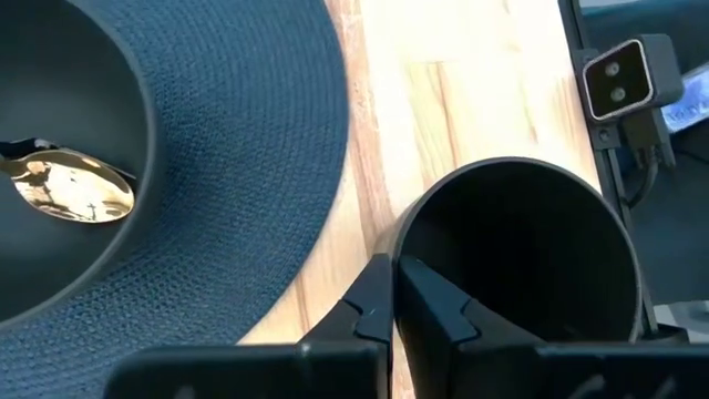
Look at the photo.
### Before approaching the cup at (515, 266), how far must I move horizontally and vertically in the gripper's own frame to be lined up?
right by 5.7 cm, then down by 2.2 cm

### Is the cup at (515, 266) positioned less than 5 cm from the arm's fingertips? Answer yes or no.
no

